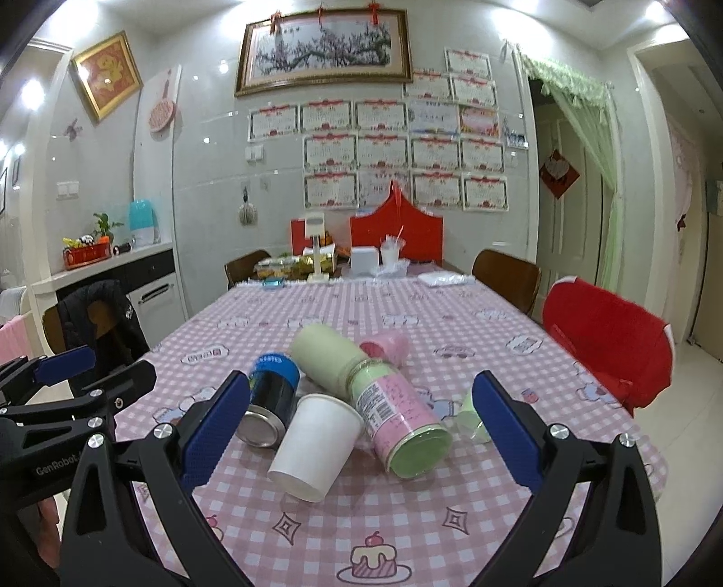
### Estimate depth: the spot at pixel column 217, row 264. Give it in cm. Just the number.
144.9

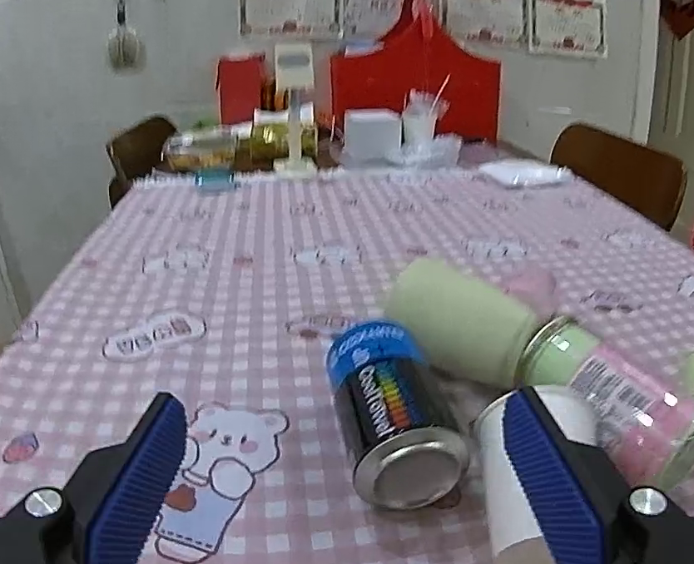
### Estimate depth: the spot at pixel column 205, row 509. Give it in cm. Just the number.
27.3

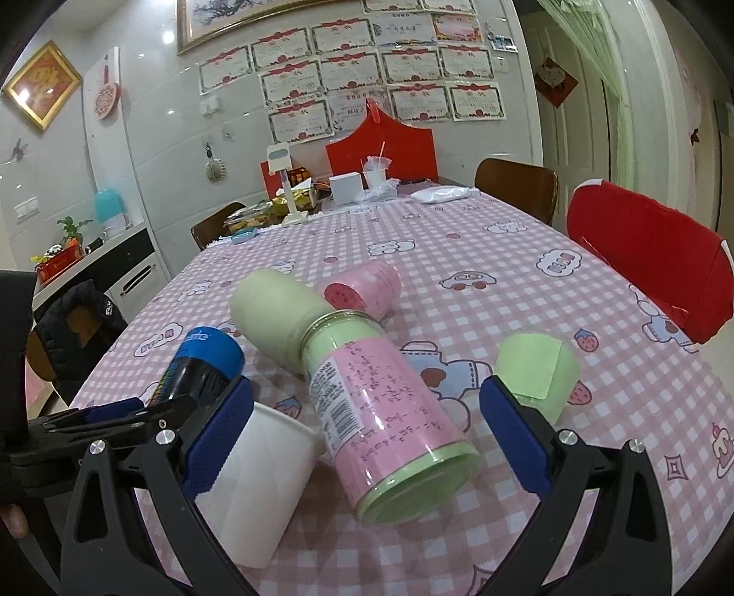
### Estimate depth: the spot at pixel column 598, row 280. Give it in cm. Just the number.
27.4

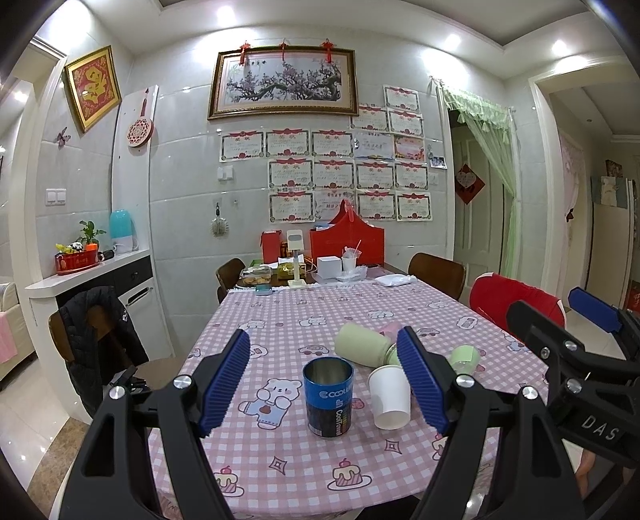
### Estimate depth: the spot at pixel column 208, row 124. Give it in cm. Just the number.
127.0

